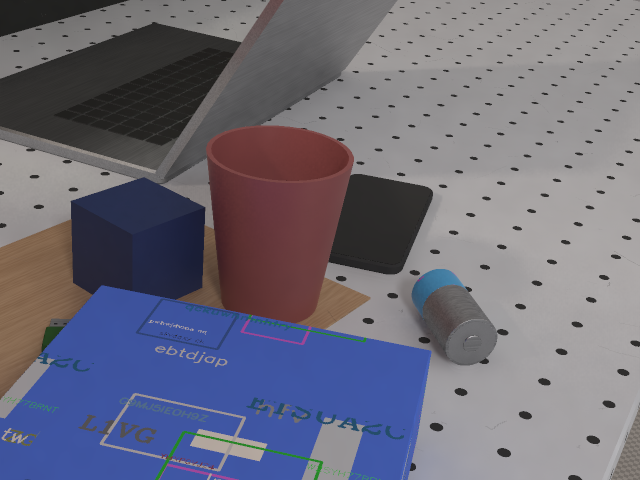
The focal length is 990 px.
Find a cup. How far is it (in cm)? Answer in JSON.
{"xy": [275, 216], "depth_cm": 56.5}
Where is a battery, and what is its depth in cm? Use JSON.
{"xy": [454, 317], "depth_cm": 58.5}
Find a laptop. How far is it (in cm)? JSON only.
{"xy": [168, 78], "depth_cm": 97.4}
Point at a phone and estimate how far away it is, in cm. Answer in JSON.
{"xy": [379, 223], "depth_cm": 73.8}
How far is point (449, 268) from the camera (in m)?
0.702
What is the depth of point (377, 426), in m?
0.442
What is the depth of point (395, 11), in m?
1.344
